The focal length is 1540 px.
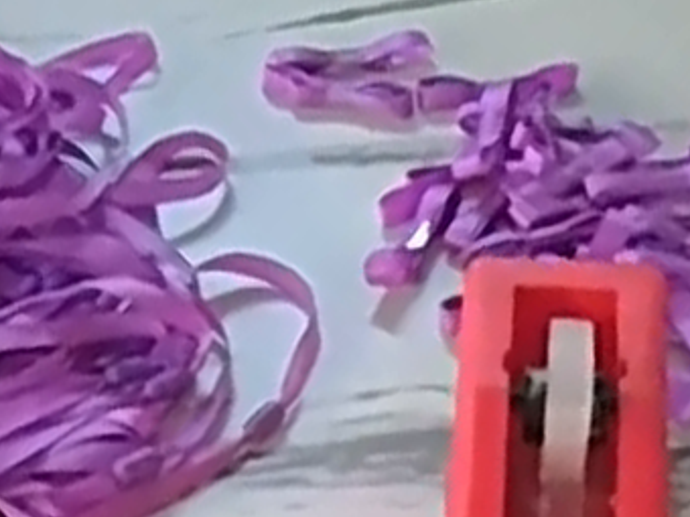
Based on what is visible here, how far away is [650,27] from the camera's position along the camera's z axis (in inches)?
26.99

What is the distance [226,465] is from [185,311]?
0.208ft

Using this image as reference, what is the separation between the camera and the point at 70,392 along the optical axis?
0.501 metres

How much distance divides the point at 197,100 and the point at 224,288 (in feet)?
0.468

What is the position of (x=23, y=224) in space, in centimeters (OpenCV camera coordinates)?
(-11.9, -1.3, 56.6)

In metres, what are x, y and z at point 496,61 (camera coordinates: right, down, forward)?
(0.065, -0.084, 0.672)

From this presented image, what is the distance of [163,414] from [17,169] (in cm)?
14.2

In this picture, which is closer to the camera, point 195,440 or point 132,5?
point 195,440

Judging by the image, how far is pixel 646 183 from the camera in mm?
590

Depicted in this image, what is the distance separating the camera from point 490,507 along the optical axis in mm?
405

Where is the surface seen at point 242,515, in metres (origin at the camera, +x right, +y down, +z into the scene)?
(-0.032, 0.081, 0.482)

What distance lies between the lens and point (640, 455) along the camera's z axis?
417 millimetres

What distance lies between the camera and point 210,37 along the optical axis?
73.2cm

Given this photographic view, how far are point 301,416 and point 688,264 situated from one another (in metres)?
0.148

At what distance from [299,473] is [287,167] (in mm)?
174

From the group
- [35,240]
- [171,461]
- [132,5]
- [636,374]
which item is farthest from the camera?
[132,5]

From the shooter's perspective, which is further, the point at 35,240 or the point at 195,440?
the point at 35,240

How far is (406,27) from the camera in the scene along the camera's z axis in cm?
69.3

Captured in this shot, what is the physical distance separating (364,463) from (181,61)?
0.276 meters

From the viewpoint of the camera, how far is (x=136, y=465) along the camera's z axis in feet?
1.579

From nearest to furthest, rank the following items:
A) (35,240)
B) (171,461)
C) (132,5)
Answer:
(171,461), (35,240), (132,5)

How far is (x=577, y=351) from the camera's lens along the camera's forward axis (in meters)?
0.413
